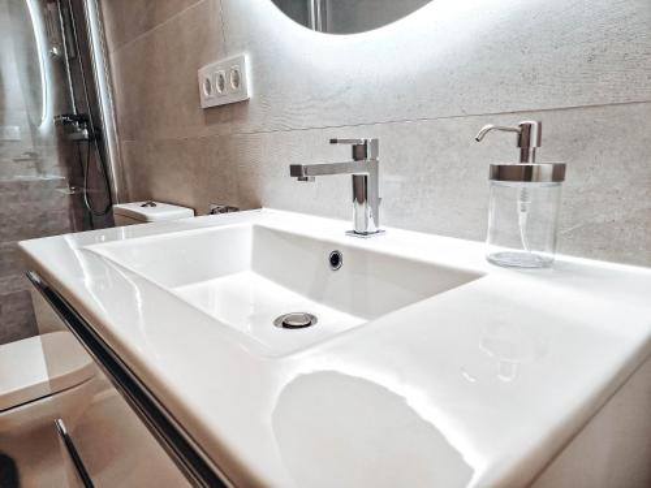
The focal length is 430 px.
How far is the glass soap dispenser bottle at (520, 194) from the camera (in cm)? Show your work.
Edges: (520, 122), (534, 268)
Actual size ≈ 19.4 cm
Size in pixels = √((534 − 520)² + (268 − 122)²) = 147 px
Depth = focal length × actual size / size in pixels = 430 × 19.4 / 147 = 56.7 cm
